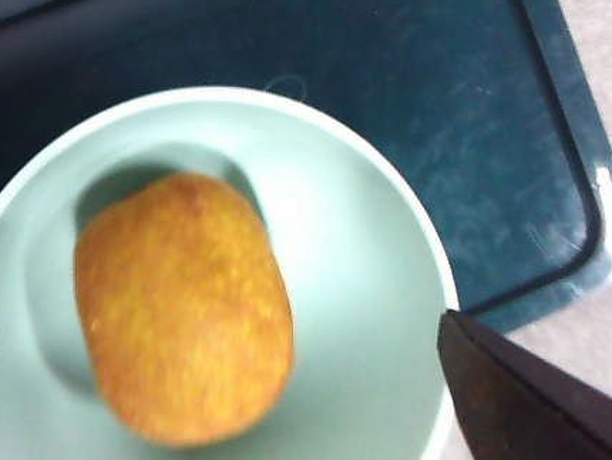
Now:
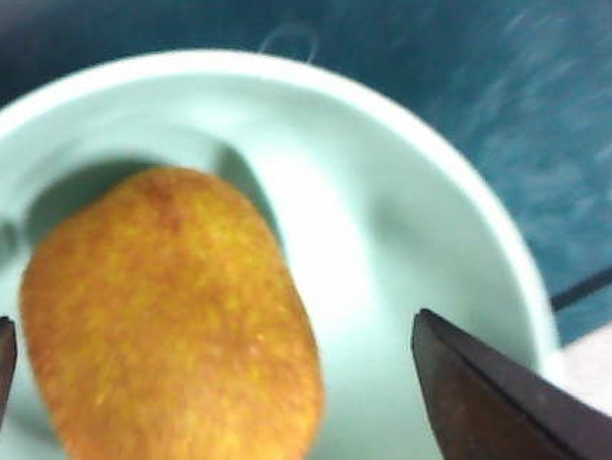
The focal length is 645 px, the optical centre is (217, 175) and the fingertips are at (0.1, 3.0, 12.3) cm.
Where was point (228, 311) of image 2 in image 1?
[231, 278]
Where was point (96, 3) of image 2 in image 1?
[141, 44]
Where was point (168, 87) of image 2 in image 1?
[193, 112]
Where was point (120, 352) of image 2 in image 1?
[150, 301]
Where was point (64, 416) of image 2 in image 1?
[103, 345]
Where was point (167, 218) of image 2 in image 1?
[191, 207]
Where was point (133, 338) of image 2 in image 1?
[160, 291]
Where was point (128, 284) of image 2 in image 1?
[159, 252]
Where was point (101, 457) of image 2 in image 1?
[127, 380]
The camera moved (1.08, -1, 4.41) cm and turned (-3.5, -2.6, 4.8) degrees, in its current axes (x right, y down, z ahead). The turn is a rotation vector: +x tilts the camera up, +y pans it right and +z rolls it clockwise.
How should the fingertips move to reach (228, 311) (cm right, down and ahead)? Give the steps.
Same point in image 1: (231, 278)
Lens distortion: small
With the camera's turn undone = (231, 278) rotated by (3.5, 2.6, -4.8) degrees = (267, 235)
Parallax in y = 235 − 311 = -76 px
Pixels from centre = 235 − 175 = 60 px
Depth = (focal length × move down − pixels from centre × move ahead) ÷ parallax = (645 × (-1) − 60 × 4.41) ÷ (-76) = (-645 − 264.6) ÷ (-76) = -909.6 ÷ (-76) = 12.0 cm
Right of the camera = (x − centre x) × depth ÷ focal length = (228 − 217) × 12.0 ÷ 645 = 0.2 cm
Down from the camera = (y − centre y) × depth ÷ focal length = (311 − 175) × 12.0 ÷ 645 = 2.5 cm
Offset = (right, down, depth) − fingertips = (0.2, 2.5, 12.0) − (0.1, 3.0, 12.3) = (0.1, -0.5, -0.3) cm
Would closing now pinch that exact spot? yes
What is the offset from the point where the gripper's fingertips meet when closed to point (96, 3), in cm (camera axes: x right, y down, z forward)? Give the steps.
Same point in image 1: (141, 44)
Lens distortion: small
With the camera's turn undone = (141, 44) rotated by (3.5, 2.6, -4.8) degrees = (157, 9)
Parallax in x = 157 − 96 = 61 px
Pixels from centre = 157 − 217 = -60 px
Depth = (focal length × move right − pixels from centre × move ahead) ÷ parallax = (645 × 1.08 − (-60) × 4.41) ÷ 61 = (696.6 − (-264.6)) ÷ 61 = 961.2 ÷ 61 = 15.8 cm
Right of the camera = (x − centre x) × depth ÷ focal length = (96 − 217) × 15.8 ÷ 645 = -3.0 cm
Down from the camera = (y − centre y) × depth ÷ focal length = (3 − 175) × 15.8 ÷ 645 = -4.2 cm
Offset = (right, down, depth) − fingertips = (-3.0, -4.2, 15.8) − (0.1, 3.0, 12.3) = (-3.1, -7.2, 3.5) cm
Would closing now pinch that exact spot? no
